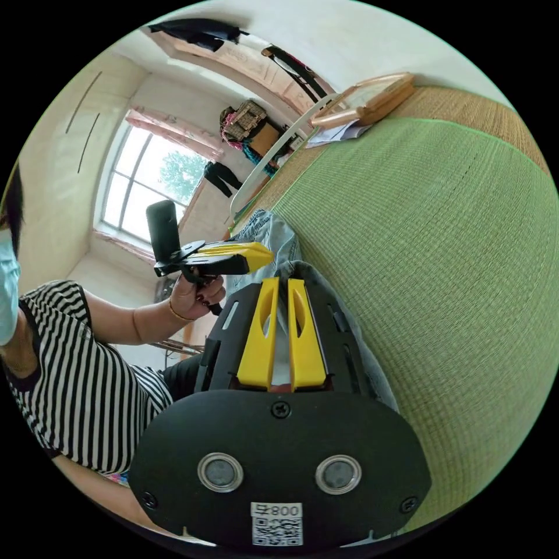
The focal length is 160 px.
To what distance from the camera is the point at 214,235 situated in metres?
3.41

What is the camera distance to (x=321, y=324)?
82 mm

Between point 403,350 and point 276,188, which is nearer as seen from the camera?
point 403,350

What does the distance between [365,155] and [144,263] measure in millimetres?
4601

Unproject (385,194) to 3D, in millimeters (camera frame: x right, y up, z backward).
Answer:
(193, 167, -247)

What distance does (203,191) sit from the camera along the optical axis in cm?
270.5

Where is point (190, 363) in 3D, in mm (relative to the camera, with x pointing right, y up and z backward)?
(-319, -274, -475)

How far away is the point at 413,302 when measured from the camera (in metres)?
0.17

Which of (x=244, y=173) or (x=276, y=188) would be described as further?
(x=244, y=173)

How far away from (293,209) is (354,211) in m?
0.23

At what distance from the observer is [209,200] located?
2.85m

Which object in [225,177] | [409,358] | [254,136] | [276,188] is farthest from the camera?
[225,177]

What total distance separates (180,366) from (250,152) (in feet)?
8.75

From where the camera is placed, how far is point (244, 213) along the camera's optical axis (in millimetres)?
837

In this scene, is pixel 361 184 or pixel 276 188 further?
pixel 276 188

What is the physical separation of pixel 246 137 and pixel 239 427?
2656 millimetres

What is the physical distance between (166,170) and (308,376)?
157.14 inches

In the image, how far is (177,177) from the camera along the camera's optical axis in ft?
8.17

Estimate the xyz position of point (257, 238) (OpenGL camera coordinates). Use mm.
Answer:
(-76, 132, -466)

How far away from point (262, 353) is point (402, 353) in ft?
0.61

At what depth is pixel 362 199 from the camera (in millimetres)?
290

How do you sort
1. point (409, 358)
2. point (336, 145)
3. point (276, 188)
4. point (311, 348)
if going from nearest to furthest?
point (311, 348), point (409, 358), point (336, 145), point (276, 188)

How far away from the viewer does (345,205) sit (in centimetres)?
32.0
